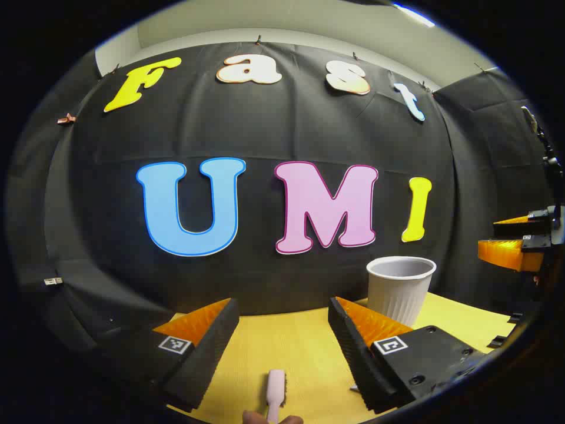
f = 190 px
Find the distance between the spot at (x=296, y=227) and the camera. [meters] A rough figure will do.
0.53 meters
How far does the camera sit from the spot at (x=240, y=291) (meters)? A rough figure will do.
0.52 meters
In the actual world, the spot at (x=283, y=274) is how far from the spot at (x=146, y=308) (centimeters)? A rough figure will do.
53 centimeters
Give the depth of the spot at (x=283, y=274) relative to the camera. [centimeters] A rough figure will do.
54 centimeters
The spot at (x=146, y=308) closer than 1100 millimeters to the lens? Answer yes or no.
Yes
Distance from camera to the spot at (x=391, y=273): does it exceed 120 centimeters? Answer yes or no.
No
